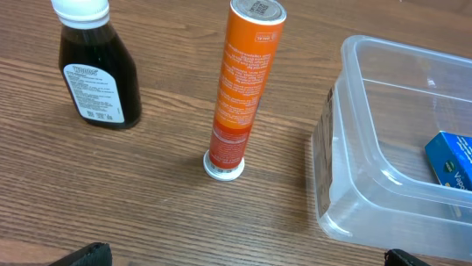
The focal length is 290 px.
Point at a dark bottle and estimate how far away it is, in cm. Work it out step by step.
Pixel: (96, 62)
Opposite edges: (60, 68), (131, 58)
Size in pixels = sqrt((131 - 60)**2 + (68 - 58)**2) = 72 px
Real size ~ 4.7 cm
Depth = focal length * real size / size in pixels = 290 * 4.7 / 72 = 18.9 cm
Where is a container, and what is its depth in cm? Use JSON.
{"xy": [409, 92], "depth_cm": 23.6}
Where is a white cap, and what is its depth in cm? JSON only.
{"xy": [82, 13], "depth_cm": 16.3}
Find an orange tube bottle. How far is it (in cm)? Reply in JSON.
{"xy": [257, 16], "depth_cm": 12.9}
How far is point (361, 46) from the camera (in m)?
0.20
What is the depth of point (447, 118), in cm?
26.0
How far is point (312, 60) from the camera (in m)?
0.36
